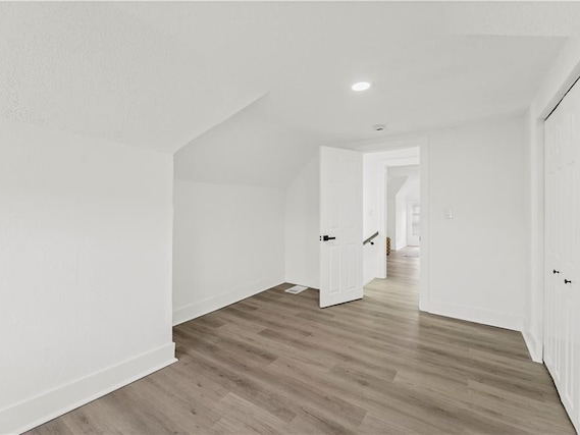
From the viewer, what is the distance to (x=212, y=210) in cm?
348

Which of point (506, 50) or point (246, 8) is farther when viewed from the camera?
point (506, 50)

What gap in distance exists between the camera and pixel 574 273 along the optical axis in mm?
1637

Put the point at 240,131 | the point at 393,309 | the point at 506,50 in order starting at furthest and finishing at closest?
1. the point at 393,309
2. the point at 240,131
3. the point at 506,50

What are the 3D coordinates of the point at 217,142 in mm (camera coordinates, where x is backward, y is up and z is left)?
(-2972, 830, 805)

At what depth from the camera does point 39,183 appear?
5.13 ft

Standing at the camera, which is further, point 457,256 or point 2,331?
point 457,256

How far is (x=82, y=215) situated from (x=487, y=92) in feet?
10.7

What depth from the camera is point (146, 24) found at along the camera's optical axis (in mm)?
1327

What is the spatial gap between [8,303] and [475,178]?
418cm

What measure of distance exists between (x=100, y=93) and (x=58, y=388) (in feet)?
6.04

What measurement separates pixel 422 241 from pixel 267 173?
227cm

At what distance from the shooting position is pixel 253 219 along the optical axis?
408 centimetres

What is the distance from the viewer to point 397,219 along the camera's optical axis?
341 inches

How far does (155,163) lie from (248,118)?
1163 mm

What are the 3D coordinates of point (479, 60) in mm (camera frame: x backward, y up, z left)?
(-1850, 1030, -1238)

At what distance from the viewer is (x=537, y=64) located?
75.7 inches

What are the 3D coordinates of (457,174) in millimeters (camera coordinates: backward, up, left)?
(-3294, 502, -1950)

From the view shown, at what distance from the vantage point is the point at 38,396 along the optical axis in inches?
61.9

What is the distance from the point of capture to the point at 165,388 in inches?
75.7

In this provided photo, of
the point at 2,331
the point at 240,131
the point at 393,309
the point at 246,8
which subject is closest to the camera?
the point at 246,8

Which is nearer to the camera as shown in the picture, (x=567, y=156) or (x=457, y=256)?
(x=567, y=156)

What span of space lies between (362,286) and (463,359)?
5.48 ft
